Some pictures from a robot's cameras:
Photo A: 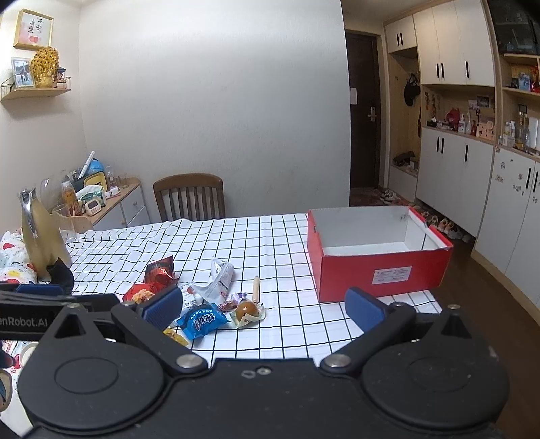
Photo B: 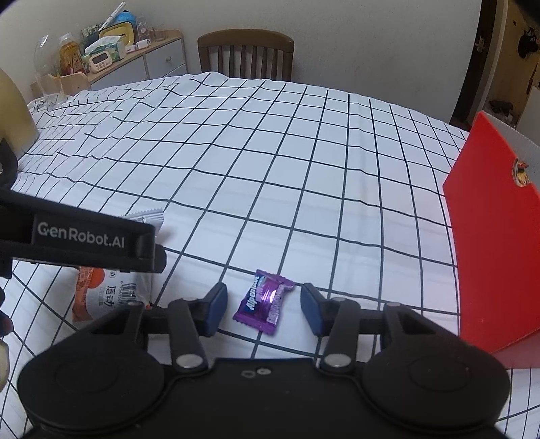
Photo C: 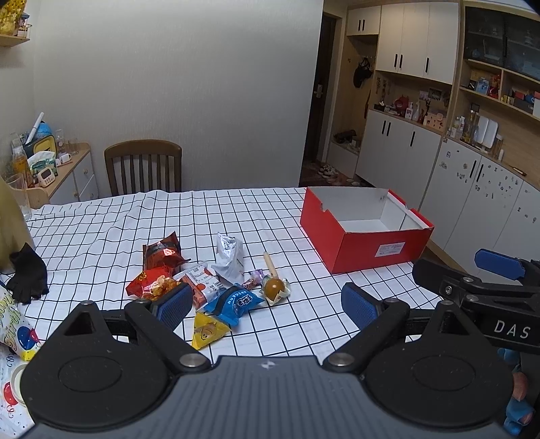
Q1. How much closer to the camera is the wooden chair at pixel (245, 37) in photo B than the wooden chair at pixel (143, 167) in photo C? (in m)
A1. 0.40

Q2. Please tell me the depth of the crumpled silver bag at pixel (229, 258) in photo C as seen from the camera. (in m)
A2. 0.44

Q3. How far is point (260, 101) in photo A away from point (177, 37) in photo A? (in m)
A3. 0.58

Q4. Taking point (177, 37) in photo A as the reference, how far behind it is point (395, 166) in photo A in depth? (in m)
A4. 1.60

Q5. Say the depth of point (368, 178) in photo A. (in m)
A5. 2.86

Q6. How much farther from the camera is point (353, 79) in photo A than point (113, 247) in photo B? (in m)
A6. 2.25

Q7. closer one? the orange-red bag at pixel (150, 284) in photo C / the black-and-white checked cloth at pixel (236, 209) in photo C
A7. orange-red bag

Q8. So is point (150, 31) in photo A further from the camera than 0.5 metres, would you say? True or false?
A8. True

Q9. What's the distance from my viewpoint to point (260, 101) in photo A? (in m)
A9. 1.15

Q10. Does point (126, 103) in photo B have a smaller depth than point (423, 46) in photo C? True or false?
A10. True

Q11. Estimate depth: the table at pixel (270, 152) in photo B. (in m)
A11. 0.24

